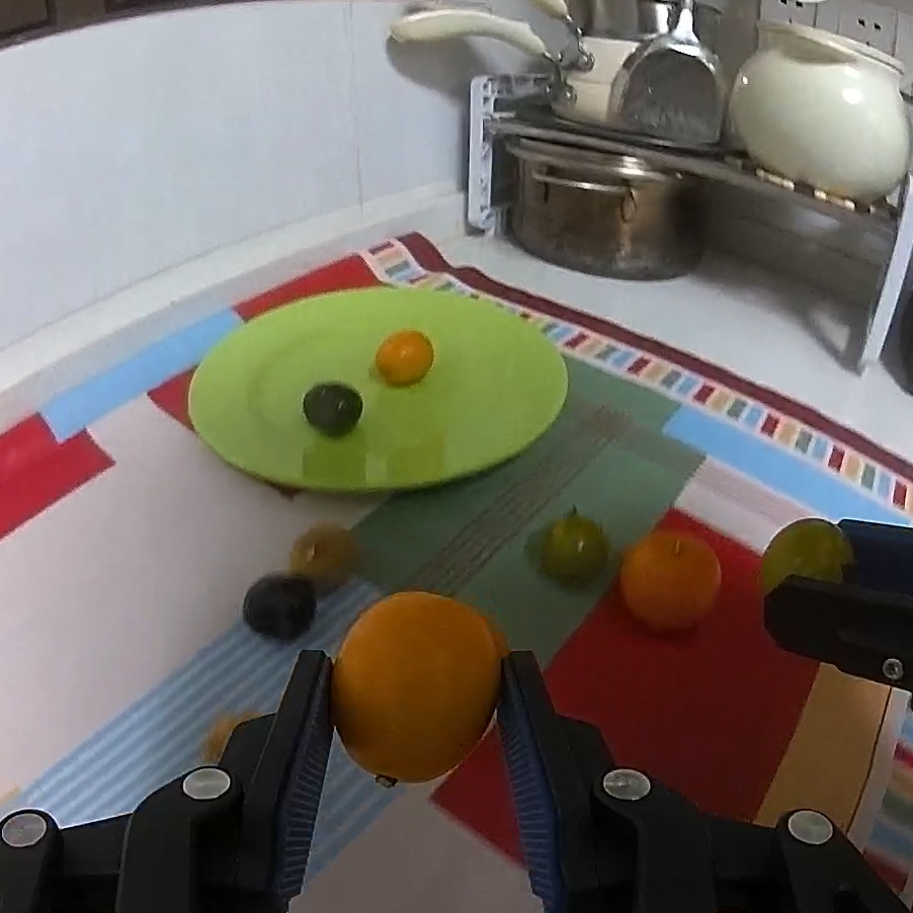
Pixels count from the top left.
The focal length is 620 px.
Question: If the frame stays fixed, which way must the picture move to put the dark fruit at x=278, y=606 in the centre, right or left?
Answer: right

Question: Taking horizontal pixel position as a number rising toward the right, does the yellow-green fruit at x=807, y=547 score higher than the dark fruit at x=278, y=606?
Answer: yes

Question: Is the arm less likely to bump nearby things while moving the dark fruit at x=278, y=606 than while moving the steel pot at x=599, y=213?
Answer: yes

